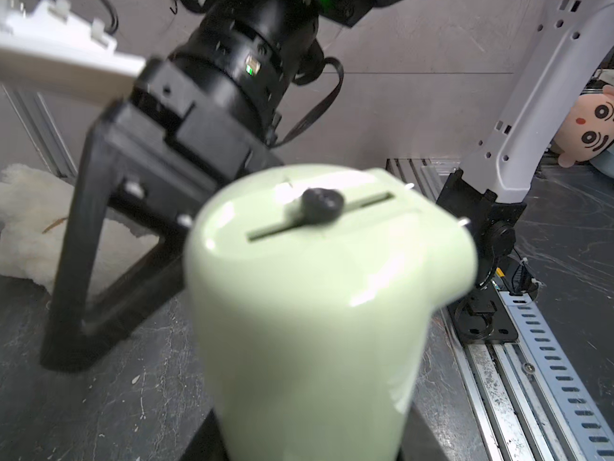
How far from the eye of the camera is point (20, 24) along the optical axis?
112 millimetres

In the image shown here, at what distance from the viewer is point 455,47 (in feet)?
1.896

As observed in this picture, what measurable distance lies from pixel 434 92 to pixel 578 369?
0.493 m

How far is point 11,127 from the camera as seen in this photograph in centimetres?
60.2

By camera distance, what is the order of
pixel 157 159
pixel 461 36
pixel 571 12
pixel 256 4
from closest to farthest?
pixel 157 159
pixel 256 4
pixel 571 12
pixel 461 36

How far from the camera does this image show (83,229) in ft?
0.367

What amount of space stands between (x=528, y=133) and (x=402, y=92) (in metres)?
0.374

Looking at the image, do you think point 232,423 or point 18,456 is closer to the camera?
point 232,423

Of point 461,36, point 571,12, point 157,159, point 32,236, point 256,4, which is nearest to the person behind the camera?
point 157,159

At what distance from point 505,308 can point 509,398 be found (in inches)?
4.48

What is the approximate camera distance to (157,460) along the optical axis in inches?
12.42

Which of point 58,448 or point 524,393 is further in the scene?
point 524,393

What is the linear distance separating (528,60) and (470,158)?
10.0 centimetres

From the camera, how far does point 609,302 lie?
0.428 meters

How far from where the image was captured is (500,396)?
351 millimetres

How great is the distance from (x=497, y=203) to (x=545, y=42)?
146mm

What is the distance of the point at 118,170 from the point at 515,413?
1.372 feet

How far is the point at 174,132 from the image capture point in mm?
122

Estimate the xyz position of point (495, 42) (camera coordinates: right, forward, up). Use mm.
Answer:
(354, 571, 331)

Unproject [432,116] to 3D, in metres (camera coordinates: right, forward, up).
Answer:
(0.269, 0.661, 0.229)

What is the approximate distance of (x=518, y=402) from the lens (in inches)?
13.62

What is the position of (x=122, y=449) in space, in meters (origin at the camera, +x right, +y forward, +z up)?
(-0.178, 0.323, -0.197)
